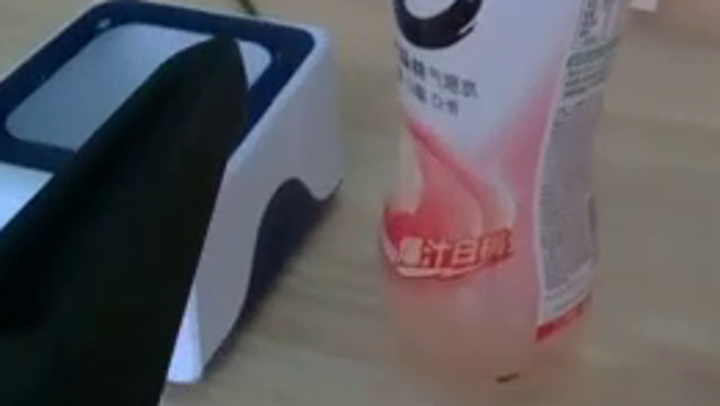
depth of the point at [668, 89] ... 40.6 centimeters
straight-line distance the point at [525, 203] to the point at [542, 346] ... 5.4 centimeters
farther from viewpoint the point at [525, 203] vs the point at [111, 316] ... the point at [525, 203]
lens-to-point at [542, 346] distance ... 26.5 centimeters
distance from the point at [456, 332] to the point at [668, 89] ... 20.8 centimeters
